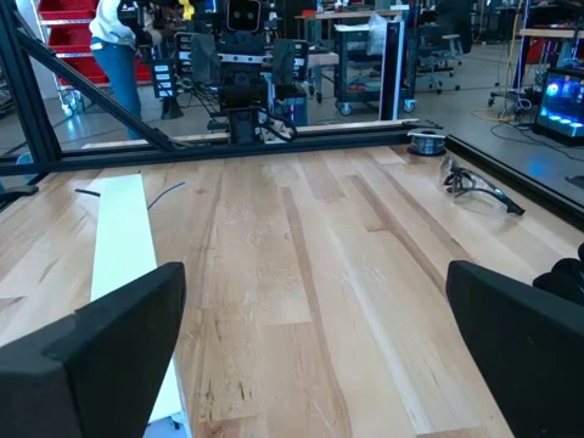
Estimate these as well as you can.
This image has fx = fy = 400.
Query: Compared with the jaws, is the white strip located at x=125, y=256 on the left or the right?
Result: To line up with the white strip located at x=125, y=256, the gripper must shift left.
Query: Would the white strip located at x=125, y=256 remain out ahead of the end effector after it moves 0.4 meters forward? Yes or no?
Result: no
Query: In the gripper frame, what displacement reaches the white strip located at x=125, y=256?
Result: In the gripper's frame, the offset from the fingertips to the white strip located at x=125, y=256 is 0.144 meters to the left, 0.090 meters down and 0.203 meters forward.
